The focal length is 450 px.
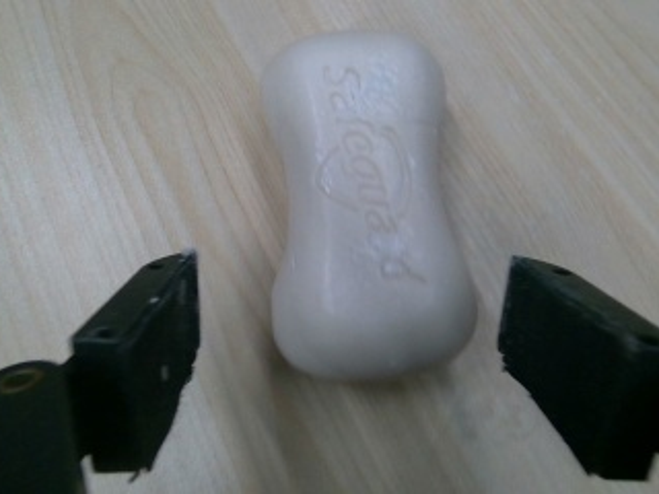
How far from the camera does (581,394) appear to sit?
75 mm

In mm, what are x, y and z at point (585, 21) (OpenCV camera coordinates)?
(87, -77, 157)

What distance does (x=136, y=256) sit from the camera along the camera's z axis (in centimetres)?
13.1

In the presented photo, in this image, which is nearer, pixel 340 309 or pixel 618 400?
pixel 618 400

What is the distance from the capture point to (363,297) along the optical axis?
10.2 cm

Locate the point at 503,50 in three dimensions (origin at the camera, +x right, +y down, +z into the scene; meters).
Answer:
(0.058, -0.066, 0.152)

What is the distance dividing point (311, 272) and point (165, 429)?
0.045 m

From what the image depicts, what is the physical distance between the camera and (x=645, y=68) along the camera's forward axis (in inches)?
6.09

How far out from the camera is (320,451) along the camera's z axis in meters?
0.124

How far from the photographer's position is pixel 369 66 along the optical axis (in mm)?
113

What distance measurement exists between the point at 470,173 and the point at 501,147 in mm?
14

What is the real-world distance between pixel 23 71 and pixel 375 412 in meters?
0.154

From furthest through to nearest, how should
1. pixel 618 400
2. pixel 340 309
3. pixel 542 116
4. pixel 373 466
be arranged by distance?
pixel 542 116 → pixel 373 466 → pixel 340 309 → pixel 618 400

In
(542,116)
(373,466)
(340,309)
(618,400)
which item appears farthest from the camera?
(542,116)

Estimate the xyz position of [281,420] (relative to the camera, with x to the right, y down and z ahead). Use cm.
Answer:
(-1.4, 4.9, 12.5)

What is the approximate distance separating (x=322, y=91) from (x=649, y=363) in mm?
86

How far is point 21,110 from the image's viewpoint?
0.137 metres

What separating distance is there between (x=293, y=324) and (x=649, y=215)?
4.67 inches

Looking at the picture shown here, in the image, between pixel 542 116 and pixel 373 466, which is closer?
pixel 373 466

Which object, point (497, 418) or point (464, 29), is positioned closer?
point (497, 418)

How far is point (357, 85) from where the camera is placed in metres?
0.112

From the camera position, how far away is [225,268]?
13.2cm

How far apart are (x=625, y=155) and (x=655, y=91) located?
0.026 metres
